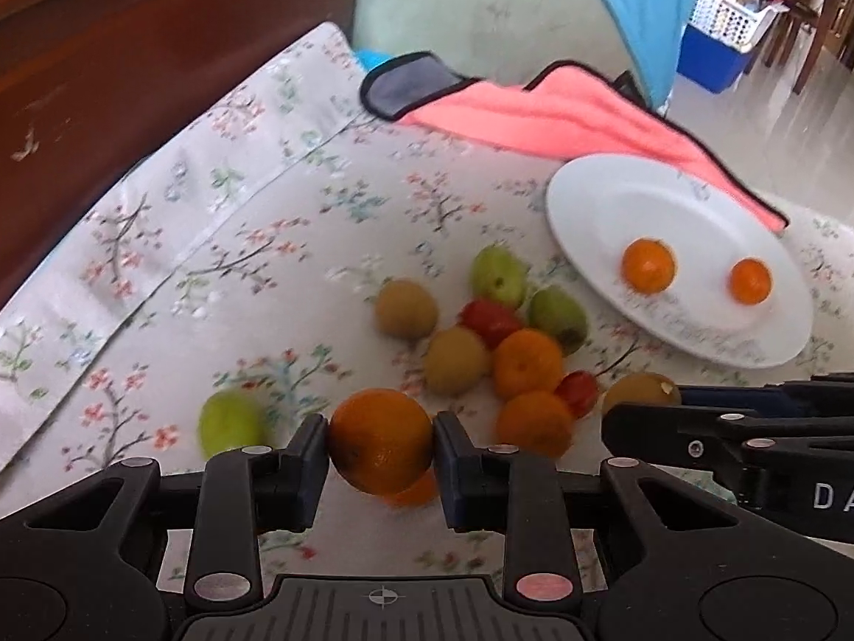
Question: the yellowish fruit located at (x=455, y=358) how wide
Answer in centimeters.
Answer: About 3.0 cm across.

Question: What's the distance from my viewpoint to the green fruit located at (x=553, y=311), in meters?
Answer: Depth: 0.256 m.

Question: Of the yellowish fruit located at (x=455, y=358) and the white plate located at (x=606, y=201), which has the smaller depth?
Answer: The yellowish fruit sits closer.

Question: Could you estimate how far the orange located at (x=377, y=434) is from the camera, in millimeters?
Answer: Approximately 140 mm.

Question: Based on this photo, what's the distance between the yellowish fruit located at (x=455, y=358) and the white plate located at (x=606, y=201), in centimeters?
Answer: I'd say 20.0 cm.

